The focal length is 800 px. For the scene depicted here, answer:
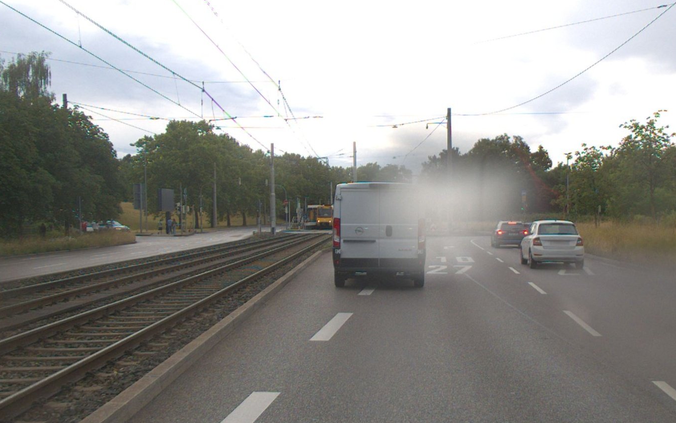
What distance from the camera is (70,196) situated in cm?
5651

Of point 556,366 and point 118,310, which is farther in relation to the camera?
point 118,310

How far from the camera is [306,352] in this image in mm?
8731

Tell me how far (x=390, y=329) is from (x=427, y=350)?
5.36ft

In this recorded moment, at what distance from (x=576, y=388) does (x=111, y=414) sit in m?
3.82

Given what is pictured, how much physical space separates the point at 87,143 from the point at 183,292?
50.9 metres

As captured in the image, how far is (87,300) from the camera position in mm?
14747

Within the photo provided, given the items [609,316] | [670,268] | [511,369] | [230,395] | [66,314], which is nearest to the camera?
[230,395]

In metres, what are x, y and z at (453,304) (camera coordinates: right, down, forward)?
(1.91, 1.47, 13.19)

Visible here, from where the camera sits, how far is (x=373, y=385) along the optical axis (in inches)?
274

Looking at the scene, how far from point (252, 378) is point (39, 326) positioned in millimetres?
4767

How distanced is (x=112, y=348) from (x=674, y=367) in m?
5.98

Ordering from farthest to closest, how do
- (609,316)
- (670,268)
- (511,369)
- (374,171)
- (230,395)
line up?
(670,268) > (374,171) > (609,316) > (511,369) > (230,395)

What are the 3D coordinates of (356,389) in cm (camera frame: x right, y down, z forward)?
(16, 144, 681)

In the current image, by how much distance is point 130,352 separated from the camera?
9.15 meters

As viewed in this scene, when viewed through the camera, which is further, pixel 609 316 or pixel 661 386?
pixel 609 316

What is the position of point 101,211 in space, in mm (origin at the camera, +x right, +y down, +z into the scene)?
(-18358, 61, 63788)

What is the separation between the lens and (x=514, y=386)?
22.5ft

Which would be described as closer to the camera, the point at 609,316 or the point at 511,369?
the point at 511,369

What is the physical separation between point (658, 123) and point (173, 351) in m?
36.3

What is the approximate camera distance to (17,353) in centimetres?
952

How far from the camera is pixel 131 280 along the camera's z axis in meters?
20.5

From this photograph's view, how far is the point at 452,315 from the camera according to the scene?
38.3 feet
